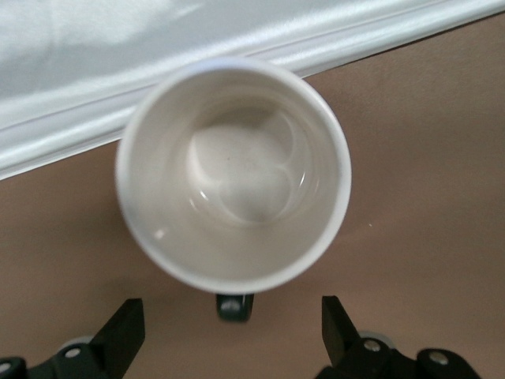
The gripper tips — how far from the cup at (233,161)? 8.5 cm
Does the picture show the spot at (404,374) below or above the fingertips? below
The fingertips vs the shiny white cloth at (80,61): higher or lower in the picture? lower
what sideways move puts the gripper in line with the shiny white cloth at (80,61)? 9.9 cm left
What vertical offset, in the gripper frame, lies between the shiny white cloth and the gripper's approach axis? 13.8 cm up
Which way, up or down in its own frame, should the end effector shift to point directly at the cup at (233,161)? up
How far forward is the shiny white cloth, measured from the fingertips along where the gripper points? 4.5 cm
